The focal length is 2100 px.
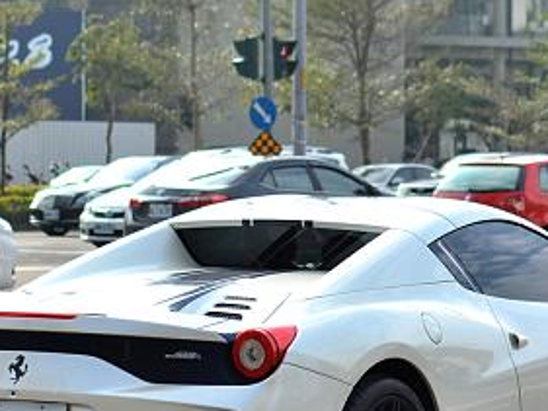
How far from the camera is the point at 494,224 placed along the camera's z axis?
8.14m

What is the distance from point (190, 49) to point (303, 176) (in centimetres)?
3830

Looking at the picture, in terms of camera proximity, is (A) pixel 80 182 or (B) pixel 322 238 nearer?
(B) pixel 322 238

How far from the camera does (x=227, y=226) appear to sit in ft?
26.8

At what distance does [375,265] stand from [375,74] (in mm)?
54448

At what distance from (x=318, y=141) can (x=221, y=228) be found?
64.3 m

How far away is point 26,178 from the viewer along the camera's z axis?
61258 mm

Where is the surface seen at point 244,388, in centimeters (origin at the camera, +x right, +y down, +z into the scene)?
(-9, 56, 643)

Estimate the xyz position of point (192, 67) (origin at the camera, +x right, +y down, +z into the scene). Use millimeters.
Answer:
(-2376, -4015, 61091)

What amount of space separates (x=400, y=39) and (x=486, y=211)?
5237 centimetres

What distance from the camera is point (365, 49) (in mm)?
59215

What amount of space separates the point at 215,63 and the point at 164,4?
229 cm

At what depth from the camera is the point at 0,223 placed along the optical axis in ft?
63.5

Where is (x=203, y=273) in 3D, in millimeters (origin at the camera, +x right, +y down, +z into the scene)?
(-259, 252, 7735)

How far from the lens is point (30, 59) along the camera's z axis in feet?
193

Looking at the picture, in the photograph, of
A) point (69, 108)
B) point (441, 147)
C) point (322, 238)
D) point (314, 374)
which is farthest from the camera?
point (441, 147)

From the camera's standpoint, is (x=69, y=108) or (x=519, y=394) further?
(x=69, y=108)

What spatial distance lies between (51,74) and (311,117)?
7.94 m

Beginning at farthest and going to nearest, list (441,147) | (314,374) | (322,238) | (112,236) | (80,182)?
(441,147) → (80,182) → (112,236) → (322,238) → (314,374)

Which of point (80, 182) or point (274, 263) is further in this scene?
point (80, 182)

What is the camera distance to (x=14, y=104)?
61.5 meters

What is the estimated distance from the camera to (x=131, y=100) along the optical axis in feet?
205

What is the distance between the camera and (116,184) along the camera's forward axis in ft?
115
